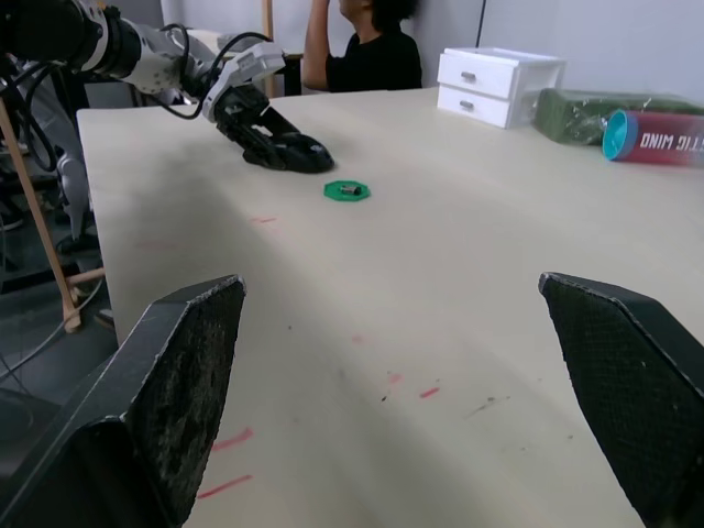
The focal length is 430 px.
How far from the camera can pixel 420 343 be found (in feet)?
0.827

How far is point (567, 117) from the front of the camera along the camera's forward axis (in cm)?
62.4

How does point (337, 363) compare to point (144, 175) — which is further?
point (144, 175)

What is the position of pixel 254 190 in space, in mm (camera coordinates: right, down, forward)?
(-99, -68, 442)

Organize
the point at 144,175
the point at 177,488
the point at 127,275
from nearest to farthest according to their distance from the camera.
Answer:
the point at 177,488
the point at 127,275
the point at 144,175

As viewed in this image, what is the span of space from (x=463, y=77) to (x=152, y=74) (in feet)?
1.713

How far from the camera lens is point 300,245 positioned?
346 millimetres

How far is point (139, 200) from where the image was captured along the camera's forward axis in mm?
413

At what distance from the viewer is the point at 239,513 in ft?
0.536

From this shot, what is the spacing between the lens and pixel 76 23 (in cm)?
36.2

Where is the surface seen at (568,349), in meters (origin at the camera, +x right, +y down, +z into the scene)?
(0.048, 0.020, 0.092)

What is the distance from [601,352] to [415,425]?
0.139 metres

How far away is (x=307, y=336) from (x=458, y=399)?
0.093 meters

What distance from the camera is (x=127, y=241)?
0.348 meters

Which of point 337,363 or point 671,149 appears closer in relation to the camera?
point 337,363

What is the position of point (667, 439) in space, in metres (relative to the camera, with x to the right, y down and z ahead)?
(0.048, 0.028, 0.063)

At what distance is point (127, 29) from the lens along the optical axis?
0.418 m

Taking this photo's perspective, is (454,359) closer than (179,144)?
Yes

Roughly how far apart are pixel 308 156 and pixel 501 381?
34.4 centimetres

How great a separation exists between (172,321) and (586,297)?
78 mm

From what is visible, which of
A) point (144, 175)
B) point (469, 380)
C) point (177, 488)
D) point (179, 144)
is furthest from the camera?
point (179, 144)

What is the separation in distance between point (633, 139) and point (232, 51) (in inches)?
20.75

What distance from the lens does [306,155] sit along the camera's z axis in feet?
1.605
